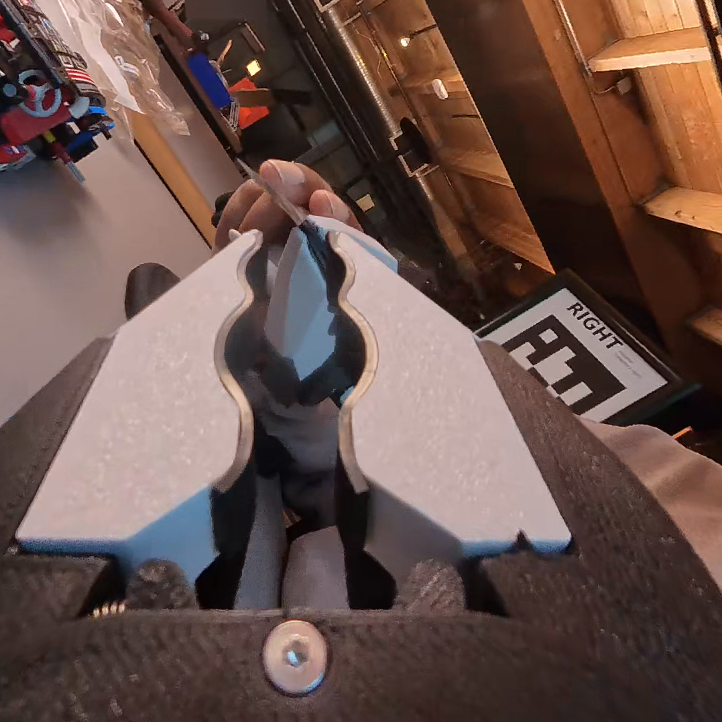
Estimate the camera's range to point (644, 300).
4.87 meters, roughly.
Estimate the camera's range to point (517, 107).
4.22 meters, roughly.
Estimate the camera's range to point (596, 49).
3.89 meters, roughly.
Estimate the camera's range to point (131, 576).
0.06 meters, roughly.
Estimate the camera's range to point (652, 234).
4.62 meters, roughly.
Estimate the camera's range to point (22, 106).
0.25 meters, roughly.
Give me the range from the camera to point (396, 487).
Depth: 0.07 meters.
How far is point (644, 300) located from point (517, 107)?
~1.97 meters
